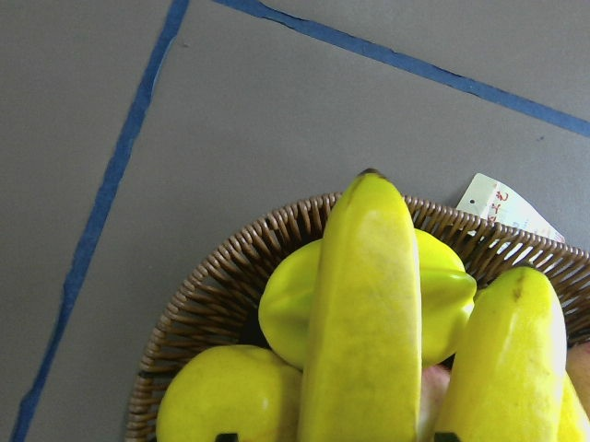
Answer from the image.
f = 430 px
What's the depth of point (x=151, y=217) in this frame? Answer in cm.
24.5 cm.

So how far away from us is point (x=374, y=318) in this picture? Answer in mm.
142 mm.

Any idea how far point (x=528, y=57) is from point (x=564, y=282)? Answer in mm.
148 mm.

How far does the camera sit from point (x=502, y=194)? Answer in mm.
265 mm.

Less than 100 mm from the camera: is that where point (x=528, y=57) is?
No.

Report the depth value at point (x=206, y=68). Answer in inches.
10.1 in.

